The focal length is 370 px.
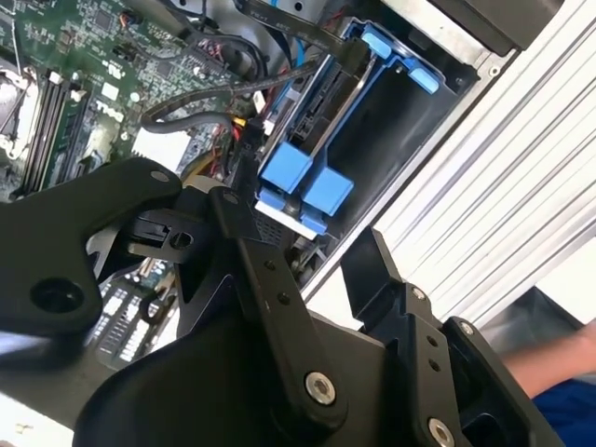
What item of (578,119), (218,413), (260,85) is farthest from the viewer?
(578,119)

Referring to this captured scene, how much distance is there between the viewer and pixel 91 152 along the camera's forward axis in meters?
0.373

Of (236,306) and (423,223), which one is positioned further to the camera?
(423,223)

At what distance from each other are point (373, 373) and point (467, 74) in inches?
6.40

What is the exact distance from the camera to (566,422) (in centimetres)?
66.5

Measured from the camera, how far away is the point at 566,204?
380 millimetres

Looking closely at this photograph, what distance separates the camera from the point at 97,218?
8.0 cm

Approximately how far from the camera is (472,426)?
95mm

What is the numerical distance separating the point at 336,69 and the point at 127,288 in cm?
37.5

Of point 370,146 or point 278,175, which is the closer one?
point 278,175

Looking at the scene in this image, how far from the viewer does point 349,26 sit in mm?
184

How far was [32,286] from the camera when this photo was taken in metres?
0.060

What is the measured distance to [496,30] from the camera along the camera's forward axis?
0.165 m

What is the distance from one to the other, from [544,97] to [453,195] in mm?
117

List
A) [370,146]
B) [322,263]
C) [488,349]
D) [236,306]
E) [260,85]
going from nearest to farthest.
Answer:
[236,306]
[488,349]
[260,85]
[322,263]
[370,146]

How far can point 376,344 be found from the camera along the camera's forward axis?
9.6 centimetres

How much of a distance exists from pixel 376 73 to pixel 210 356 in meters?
0.203

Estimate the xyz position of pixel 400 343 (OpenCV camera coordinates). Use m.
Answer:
(0.028, 0.032, 0.098)

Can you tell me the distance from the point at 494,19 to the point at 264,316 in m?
0.170

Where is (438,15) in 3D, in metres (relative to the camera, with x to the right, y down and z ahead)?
(0.064, -0.093, 0.165)

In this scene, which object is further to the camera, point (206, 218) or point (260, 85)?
point (260, 85)

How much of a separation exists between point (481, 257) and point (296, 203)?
0.929 feet

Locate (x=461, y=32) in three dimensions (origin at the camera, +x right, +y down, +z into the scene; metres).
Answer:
(0.076, -0.087, 0.167)
